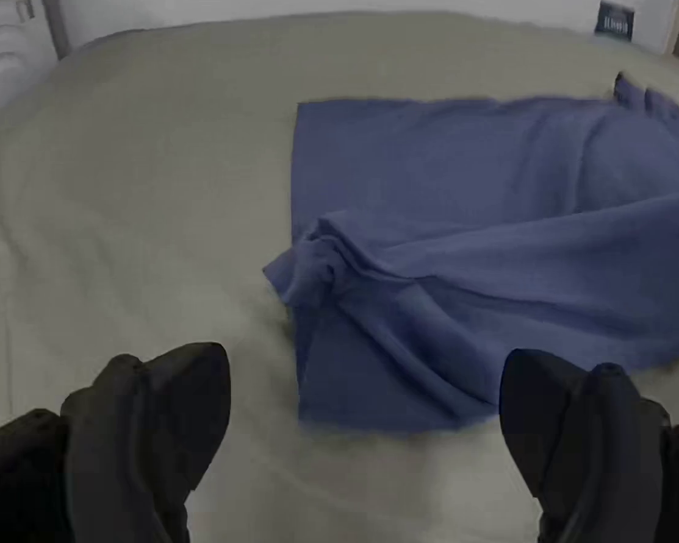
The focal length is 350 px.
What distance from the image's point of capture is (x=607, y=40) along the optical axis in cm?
67.8

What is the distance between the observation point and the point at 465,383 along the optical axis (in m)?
0.147

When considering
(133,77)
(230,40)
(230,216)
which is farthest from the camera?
(230,40)

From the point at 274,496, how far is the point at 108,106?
1.637ft

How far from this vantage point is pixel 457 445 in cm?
14.7

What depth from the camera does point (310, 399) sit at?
0.162 metres

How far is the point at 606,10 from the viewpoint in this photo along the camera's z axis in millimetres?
668

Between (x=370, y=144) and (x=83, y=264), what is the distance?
0.253m

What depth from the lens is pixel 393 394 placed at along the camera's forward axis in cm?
15.9

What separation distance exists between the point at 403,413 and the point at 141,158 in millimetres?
313

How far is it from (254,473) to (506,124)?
1.117ft

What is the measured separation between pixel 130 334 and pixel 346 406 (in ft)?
0.435

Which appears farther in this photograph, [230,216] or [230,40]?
[230,40]

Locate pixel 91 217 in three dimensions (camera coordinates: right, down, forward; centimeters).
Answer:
(-21.1, -3.4, 24.5)

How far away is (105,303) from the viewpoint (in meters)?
0.198

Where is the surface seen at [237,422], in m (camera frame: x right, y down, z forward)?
(-0.050, 0.076, 0.159)

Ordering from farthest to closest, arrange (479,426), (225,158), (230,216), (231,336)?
(225,158) > (230,216) > (231,336) > (479,426)

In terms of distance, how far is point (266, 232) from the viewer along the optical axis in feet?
0.758

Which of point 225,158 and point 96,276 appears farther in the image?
point 225,158

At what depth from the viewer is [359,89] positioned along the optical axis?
36.5 cm

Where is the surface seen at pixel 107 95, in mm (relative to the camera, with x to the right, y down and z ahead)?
(-368, -248, 411)

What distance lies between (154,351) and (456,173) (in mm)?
245

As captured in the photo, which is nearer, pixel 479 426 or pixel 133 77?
pixel 479 426
